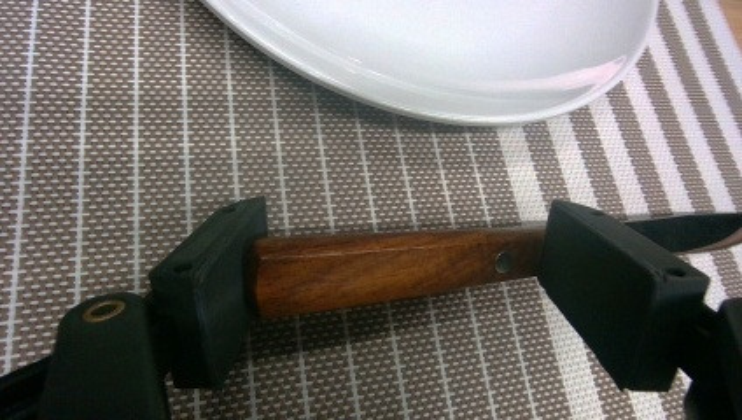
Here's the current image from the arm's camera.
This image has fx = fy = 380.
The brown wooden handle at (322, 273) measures 1.5 cm across.
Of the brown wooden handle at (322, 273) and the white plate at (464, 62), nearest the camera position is the brown wooden handle.
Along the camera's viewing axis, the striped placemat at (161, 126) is 10.7 cm out.
